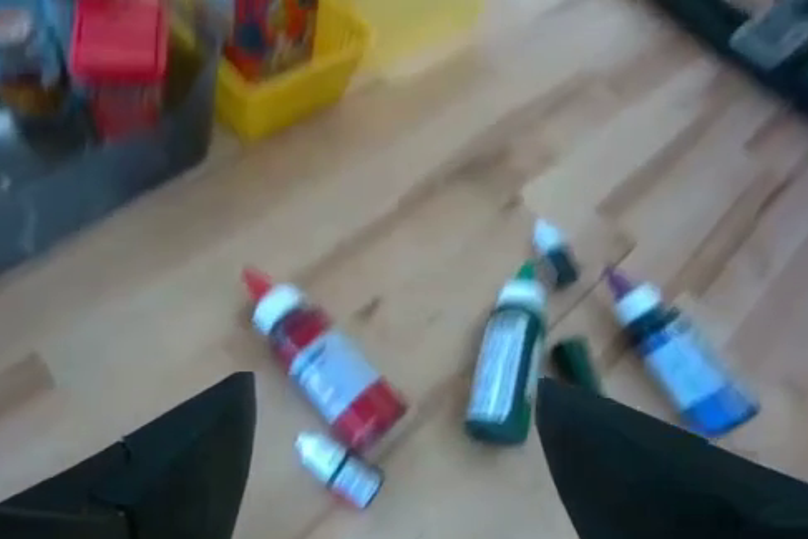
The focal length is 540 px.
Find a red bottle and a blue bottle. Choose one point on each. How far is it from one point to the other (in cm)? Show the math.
Red bottle: pixel (326, 360), depth ≈ 27.6 cm
Blue bottle: pixel (677, 355), depth ≈ 32.0 cm
Offset in the image plane ≈ 20.9 cm
Depth offset = 32.0 - 27.6 = 4.4 cm
Distance = √(offset in the image plane² + depth offset²) = √(20.9² + 4.4²) = 21.4 cm
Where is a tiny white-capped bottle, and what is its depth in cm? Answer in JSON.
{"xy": [340, 470], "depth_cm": 26.7}
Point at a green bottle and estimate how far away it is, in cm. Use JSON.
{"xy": [506, 355], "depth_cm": 29.5}
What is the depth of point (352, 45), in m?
0.38
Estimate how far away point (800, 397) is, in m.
0.36
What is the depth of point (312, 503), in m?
0.27
